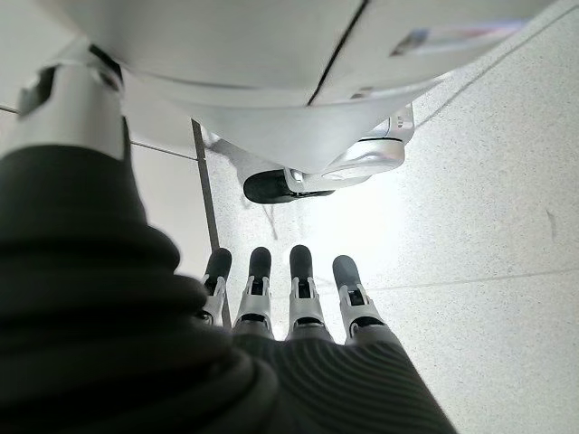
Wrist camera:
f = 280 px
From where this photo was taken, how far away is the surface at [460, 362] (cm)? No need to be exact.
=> 58 centimeters
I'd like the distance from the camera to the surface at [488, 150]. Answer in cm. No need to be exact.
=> 56 centimeters
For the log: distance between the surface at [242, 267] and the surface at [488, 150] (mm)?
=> 540 millimeters
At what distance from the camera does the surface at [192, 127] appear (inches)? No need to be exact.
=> 21 inches
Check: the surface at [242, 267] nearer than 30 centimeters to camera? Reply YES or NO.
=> NO
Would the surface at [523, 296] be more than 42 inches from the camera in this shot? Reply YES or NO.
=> NO
